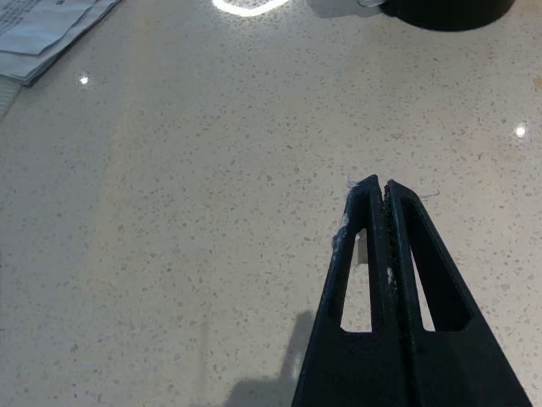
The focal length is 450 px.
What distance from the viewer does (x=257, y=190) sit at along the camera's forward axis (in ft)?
1.16

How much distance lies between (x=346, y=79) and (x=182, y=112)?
0.15 meters

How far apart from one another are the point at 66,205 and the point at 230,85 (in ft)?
0.55

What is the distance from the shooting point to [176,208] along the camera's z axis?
1.180 ft

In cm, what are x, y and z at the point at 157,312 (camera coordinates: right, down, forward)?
(-7.6, 7.4, 31.9)

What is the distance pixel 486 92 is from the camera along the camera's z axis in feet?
1.18

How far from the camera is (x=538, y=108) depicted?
0.34 meters

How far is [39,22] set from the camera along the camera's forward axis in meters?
0.51

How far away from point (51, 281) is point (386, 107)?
0.29m

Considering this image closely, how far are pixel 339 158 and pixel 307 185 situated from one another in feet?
0.12

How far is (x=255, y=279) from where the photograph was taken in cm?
31.6

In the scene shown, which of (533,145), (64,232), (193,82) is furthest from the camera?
(193,82)

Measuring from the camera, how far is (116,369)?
1.002ft

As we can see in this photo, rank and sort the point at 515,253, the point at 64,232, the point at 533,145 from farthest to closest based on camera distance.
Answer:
the point at 64,232 → the point at 533,145 → the point at 515,253

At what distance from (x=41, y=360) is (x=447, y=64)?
15.23 inches

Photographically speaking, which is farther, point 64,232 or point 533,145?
point 64,232

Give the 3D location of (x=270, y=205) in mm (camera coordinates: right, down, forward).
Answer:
(1, 1, 344)

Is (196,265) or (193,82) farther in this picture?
(193,82)

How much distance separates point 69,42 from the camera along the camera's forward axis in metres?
0.48

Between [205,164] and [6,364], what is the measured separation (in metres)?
0.19

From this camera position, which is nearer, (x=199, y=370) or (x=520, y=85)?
(x=199, y=370)

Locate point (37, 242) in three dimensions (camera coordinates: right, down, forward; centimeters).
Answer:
(-17.4, 2.9, 36.9)

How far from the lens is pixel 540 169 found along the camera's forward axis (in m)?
0.31
